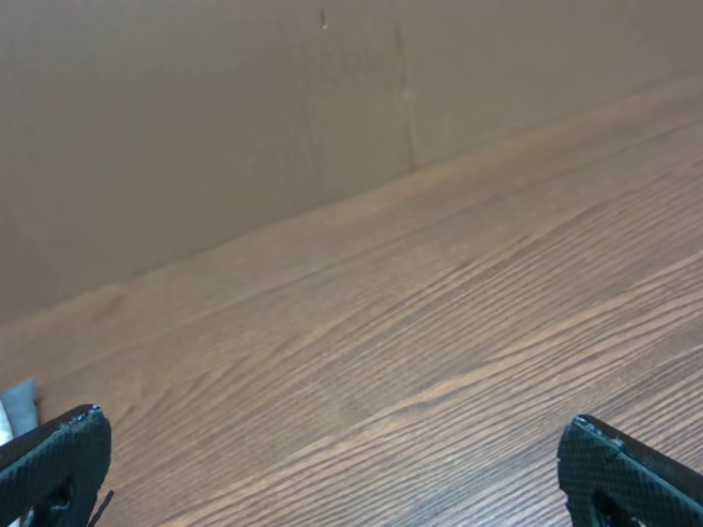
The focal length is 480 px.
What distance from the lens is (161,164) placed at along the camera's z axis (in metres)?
0.548

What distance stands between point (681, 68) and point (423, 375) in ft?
2.752

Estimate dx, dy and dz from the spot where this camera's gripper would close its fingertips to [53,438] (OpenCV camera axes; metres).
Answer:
(-0.045, -0.005, -0.019)

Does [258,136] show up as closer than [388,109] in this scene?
Yes

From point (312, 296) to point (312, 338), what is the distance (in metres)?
0.066

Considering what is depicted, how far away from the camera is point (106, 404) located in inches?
15.28

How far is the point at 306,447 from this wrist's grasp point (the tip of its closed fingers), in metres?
0.236

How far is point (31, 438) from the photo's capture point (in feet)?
0.241

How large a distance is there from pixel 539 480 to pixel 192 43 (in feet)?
1.693

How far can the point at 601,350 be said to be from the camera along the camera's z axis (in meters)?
0.335

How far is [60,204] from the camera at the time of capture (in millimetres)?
520

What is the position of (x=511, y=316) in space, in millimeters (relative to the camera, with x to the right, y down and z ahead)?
(128, 43, 384)

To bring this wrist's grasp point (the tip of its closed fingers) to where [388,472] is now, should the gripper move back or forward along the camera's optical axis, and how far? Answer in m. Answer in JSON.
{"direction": "forward", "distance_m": 0.190}

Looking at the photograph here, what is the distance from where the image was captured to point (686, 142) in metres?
0.597

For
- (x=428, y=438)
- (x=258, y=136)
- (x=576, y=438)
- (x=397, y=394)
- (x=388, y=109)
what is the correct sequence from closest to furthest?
(x=576, y=438)
(x=428, y=438)
(x=397, y=394)
(x=258, y=136)
(x=388, y=109)

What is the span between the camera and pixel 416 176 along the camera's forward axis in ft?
2.242

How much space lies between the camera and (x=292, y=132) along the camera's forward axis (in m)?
0.598

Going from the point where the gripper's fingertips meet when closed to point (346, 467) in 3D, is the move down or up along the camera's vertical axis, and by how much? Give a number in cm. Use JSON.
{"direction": "down", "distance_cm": 9.3}

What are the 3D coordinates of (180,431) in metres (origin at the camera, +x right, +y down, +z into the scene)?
(-0.126, 0.124, 0.346)

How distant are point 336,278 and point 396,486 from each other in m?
0.242

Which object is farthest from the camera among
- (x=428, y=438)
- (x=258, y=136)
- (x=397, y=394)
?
(x=258, y=136)

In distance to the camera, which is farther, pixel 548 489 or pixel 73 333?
pixel 73 333

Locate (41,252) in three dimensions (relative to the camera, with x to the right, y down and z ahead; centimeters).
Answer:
(-35.5, -1.3, 53.2)

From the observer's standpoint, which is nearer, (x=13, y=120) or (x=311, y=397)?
(x=311, y=397)

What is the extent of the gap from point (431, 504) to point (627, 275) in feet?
0.853

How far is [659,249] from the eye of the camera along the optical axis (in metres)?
0.422

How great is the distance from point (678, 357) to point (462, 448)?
6.25 inches
